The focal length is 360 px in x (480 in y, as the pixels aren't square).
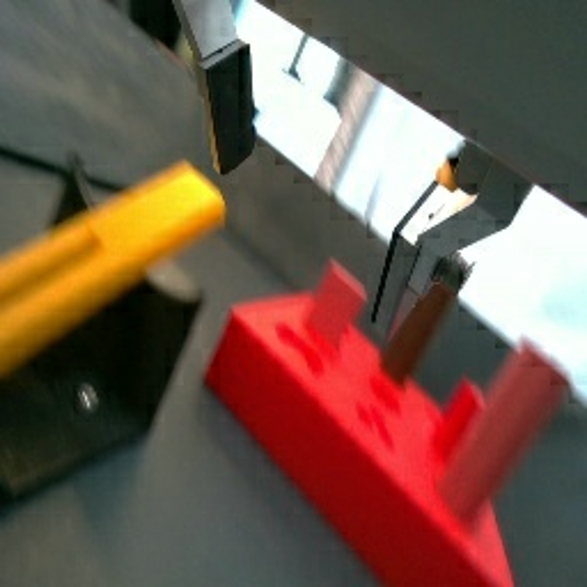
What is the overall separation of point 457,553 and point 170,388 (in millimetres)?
202

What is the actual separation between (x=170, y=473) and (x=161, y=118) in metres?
0.482

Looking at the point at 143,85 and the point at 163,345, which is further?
the point at 143,85

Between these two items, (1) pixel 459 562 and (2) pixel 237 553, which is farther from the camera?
(1) pixel 459 562

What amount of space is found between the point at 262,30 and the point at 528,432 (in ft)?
12.880

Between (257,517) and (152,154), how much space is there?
0.446 metres

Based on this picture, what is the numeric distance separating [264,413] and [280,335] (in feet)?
0.215

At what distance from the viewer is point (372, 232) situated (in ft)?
1.947

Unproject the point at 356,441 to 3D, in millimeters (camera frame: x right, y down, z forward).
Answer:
(47, 74, 239)

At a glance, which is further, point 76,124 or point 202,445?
point 76,124

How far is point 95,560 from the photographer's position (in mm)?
145

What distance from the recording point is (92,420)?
183mm

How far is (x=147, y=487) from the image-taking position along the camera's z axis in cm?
18.4

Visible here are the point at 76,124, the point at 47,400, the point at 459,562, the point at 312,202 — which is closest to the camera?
the point at 47,400

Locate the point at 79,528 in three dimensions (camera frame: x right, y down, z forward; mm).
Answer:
(-88, 75, 150)

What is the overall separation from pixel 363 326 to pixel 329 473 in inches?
13.61

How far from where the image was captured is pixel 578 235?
479 millimetres

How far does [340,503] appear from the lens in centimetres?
24.3

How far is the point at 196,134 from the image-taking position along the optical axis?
25.51 inches

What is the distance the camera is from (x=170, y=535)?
17.2cm

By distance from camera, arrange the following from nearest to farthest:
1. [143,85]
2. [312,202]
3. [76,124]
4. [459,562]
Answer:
[459,562], [76,124], [143,85], [312,202]

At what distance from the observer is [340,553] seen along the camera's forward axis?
0.233m

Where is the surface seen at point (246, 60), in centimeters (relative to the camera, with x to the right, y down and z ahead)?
(-1.6, -7.1, 14.5)
